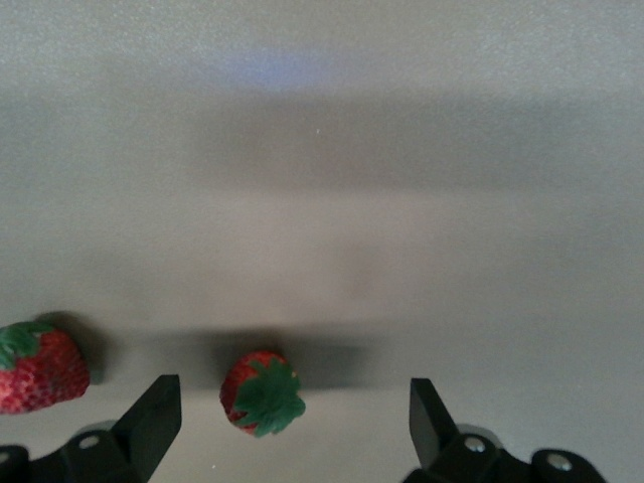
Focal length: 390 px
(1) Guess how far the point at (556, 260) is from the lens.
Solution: Its depth is about 155 millimetres.
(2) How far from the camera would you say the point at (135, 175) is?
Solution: Its depth is about 133 millimetres.
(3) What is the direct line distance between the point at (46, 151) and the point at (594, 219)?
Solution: roughly 200 millimetres
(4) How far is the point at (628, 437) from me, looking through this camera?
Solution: Approximately 194 millimetres.
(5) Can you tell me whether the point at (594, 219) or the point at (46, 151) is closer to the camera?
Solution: Going with the point at (46, 151).
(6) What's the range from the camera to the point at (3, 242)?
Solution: Approximately 139 millimetres.
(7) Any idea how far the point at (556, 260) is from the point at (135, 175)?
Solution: Around 163 millimetres, point to point.
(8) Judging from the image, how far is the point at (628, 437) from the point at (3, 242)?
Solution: Around 291 millimetres.
